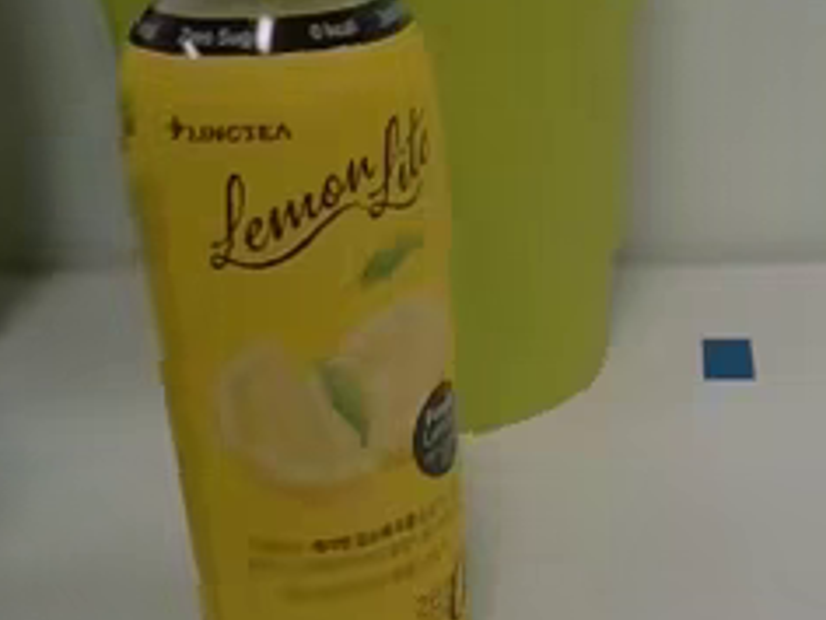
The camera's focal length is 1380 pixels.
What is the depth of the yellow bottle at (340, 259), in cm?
27.6
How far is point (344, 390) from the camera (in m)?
0.274
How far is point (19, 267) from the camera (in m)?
0.625
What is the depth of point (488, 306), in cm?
44.9
